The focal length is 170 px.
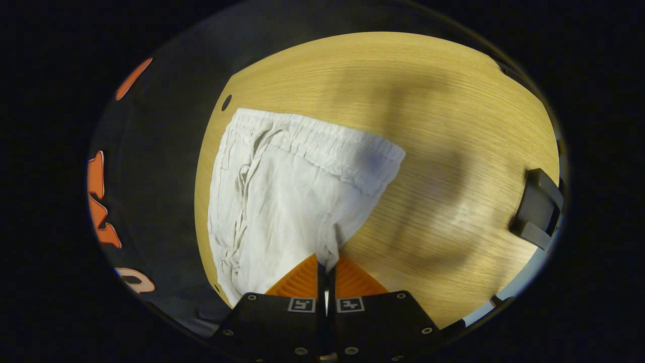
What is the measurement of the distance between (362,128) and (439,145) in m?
0.068

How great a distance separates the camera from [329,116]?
150 mm

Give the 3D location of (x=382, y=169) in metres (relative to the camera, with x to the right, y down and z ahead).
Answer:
(0.044, -0.014, 0.115)

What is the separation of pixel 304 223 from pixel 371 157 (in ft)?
0.299

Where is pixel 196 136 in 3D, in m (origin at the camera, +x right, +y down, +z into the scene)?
(-0.445, -0.195, 0.412)

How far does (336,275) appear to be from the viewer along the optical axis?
0.097 meters

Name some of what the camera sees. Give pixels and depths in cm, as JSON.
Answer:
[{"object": "wooden table", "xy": [428, 101], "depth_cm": 9.6}]

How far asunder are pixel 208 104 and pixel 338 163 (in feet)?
1.907

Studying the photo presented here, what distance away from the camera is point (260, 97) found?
23.3cm

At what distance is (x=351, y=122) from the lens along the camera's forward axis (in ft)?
0.448

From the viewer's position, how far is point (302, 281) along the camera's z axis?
0.293 feet

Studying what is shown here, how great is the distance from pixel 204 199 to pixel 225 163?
230 mm

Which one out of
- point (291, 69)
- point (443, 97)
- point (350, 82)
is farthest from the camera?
point (291, 69)

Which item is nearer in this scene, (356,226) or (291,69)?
(356,226)

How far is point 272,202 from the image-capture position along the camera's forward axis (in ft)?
0.571

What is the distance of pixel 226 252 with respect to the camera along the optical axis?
0.823ft

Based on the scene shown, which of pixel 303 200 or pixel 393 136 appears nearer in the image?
pixel 393 136

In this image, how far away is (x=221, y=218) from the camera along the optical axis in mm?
263
